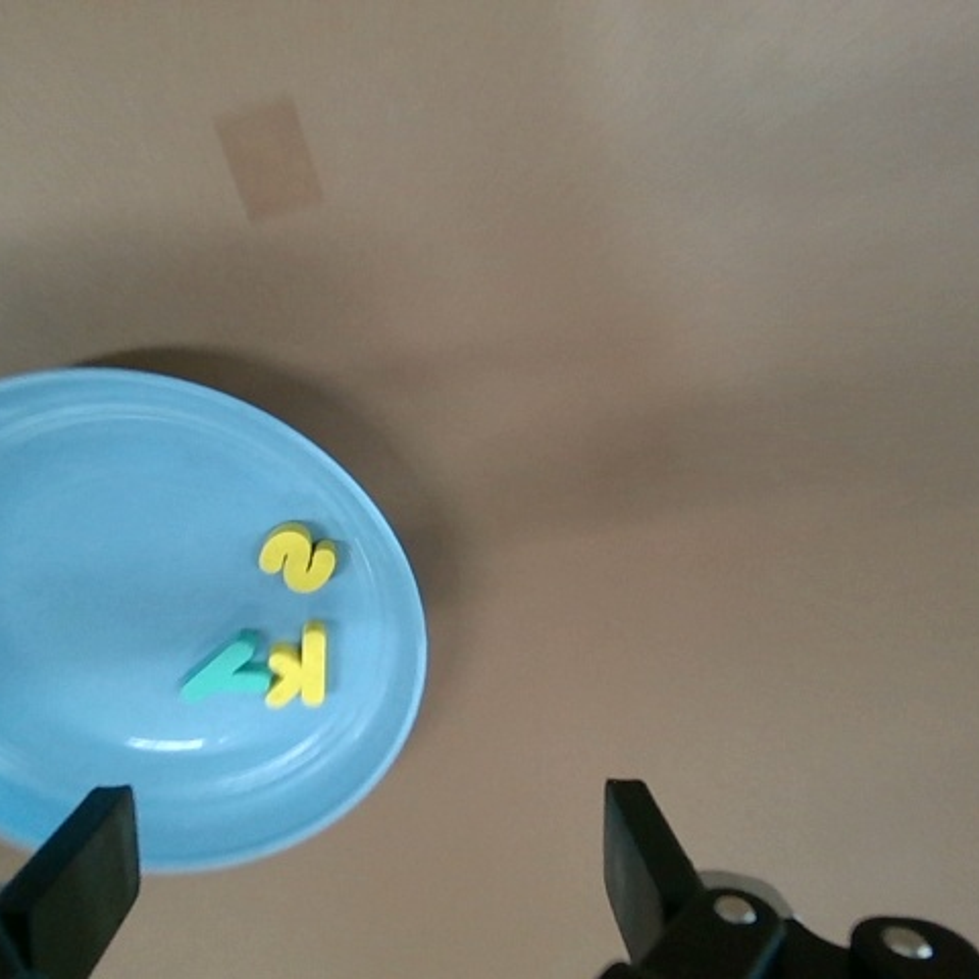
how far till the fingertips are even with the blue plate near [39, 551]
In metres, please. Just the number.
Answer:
0.109
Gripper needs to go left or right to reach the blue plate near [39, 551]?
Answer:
left
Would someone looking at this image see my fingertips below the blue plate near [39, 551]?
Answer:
yes
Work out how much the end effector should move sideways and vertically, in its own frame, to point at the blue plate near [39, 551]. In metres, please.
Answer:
0.122 left, 0.035 up
